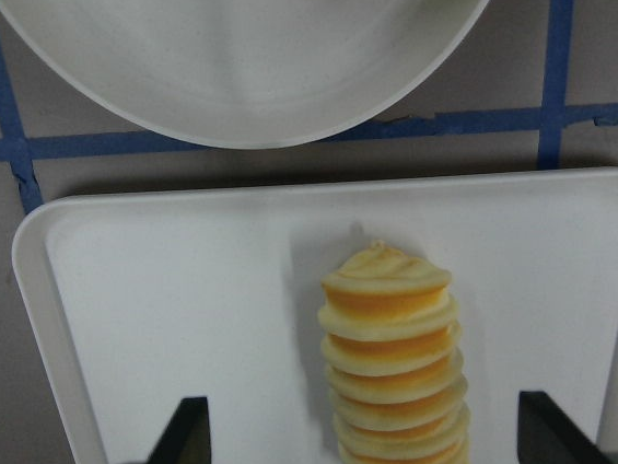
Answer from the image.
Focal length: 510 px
What's the camera depth reading for the point at column 147, row 250?
A. 47.0 centimeters
B. 24.6 centimeters
B
Distance of the point at column 428, row 412 relative to the point at column 366, row 347?
A. 4.3 centimeters
B. 2.5 centimeters
A
Distance of the point at column 428, row 412 from camera < 40 centimeters?
A. No
B. Yes
B
Q: distance between the point at column 292, row 20 and the point at column 252, row 39?
1.8 centimeters
Report the depth value at the point at column 366, row 347.
A. 22.0 centimeters
B. 46.7 centimeters
A
The point at column 236, row 97 is how far from the camera?
A. 9.7 centimeters
B. 21.0 centimeters
C. 31.0 centimeters
D. 14.2 centimeters
B
Less than 15 centimeters between the lens and the point at column 292, row 20?
A. Yes
B. No
B
